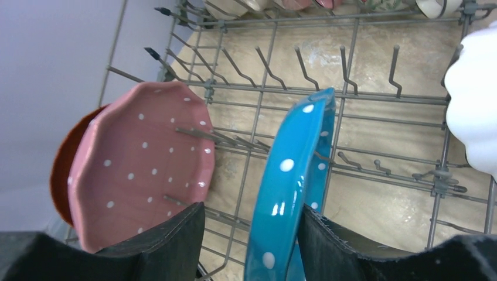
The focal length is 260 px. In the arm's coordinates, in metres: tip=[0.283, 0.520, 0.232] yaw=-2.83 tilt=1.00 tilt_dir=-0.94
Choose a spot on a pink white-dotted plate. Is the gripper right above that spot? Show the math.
Pink white-dotted plate: at (140, 163)
Going straight down, the gripper lands at: (318, 198)
Offset right in the image ≈ -0.145 m
Offset up in the image ≈ 0.037 m
Image right, in the arm's axes = (cos(yaw), sin(yaw)) = (cos(-2.83), sin(-2.83)) = (-0.952, -0.307)
Image up, in the arm's axes = (-sin(yaw), cos(yaw)) = (0.307, -0.952)
Move = offset right × image right + offset up × image up = -0.145 × (-0.952, -0.307) + 0.037 × (0.307, -0.952) = (0.149, 0.009) m
Target = tip + move = (0.283, 0.520) + (0.149, 0.009) = (0.432, 0.529) m
Distance to move = √(0.149² + 0.009²) = 0.149 m
Lined up (within 0.02 m)? 0.149 ≥ 0.02, so no
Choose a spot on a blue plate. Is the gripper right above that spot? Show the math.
Blue plate: at (294, 178)
Going straight down, the gripper lands at: (318, 198)
Offset right in the image ≈ 0.031 m, ignoring height (the point only appears left of the landing spot because of the viewpoint)
Offset up in the image ≈ 0.014 m
Image right, in the arm's axes = (cos(yaw), sin(yaw)) = (cos(-2.83), sin(-2.83)) = (-0.952, -0.307)
Image up, in the arm's axes = (-sin(yaw), cos(yaw)) = (0.307, -0.952)
Move = offset right × image right + offset up × image up = 0.031 × (-0.952, -0.307) + 0.014 × (0.307, -0.952) = (-0.025, -0.023) m
Target = tip + move = (0.283, 0.520) + (-0.025, -0.023) = (0.258, 0.497) m
Distance to move = √((-0.025)² + (-0.023)²) = 0.034 m
Lined up (within 0.02 m)? 0.034 ≥ 0.02, so no
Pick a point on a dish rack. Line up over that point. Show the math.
Dish rack: at (249, 144)
Going straight down, the gripper lands at: (318, 198)
Offset right in the image ≈ -0.090 m
Offset up in the image ≈ 0.074 m
Image right, in the arm's axes = (cos(yaw), sin(yaw)) = (cos(-2.83), sin(-2.83)) = (-0.952, -0.307)
Image up, in the arm's axes = (-sin(yaw), cos(yaw)) = (0.307, -0.952)
Move = offset right × image right + offset up × image up = -0.090 × (-0.952, -0.307) + 0.074 × (0.307, -0.952) = (0.108, -0.043) m
Target = tip + move = (0.283, 0.520) + (0.108, -0.043) = (0.391, 0.477) m
Distance to move = √(0.108² + (-0.043)²) = 0.116 m
Lined up before the move (within 0.02 m)? 0.116 ≥ 0.02, so no
